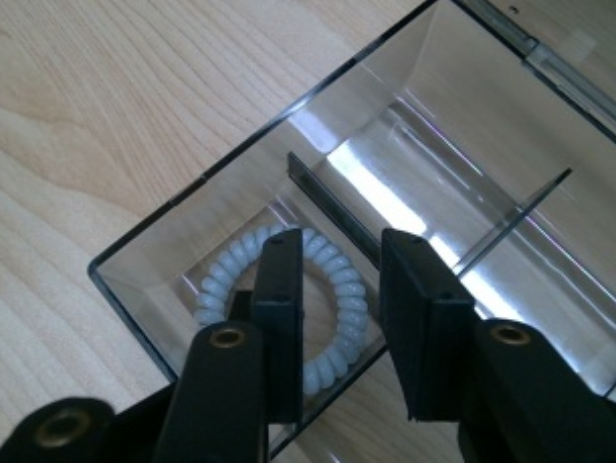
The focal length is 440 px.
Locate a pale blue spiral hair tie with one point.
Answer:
[225,282]

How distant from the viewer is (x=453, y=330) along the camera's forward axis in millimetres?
73

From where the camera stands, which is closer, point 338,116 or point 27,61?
point 338,116

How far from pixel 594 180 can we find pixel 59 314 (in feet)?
0.592

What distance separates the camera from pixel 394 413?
13.5 cm

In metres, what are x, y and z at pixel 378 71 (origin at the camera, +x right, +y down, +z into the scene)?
(0.022, -0.049, 0.134)

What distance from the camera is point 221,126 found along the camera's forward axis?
163 mm

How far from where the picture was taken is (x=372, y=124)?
0.531ft

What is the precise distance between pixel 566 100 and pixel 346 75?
5.9cm

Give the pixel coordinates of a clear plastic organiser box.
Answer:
(526, 162)

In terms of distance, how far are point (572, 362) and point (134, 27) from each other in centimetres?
20.1

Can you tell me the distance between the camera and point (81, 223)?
0.153 metres

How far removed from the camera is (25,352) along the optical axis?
140 mm

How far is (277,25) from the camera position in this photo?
176mm

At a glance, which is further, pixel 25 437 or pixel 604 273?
pixel 604 273

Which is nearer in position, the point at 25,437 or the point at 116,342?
the point at 25,437

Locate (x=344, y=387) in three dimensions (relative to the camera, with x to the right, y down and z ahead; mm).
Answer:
(11, 48, 135)

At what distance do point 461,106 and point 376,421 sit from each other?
11.2 cm

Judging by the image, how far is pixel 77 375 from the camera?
13.9cm
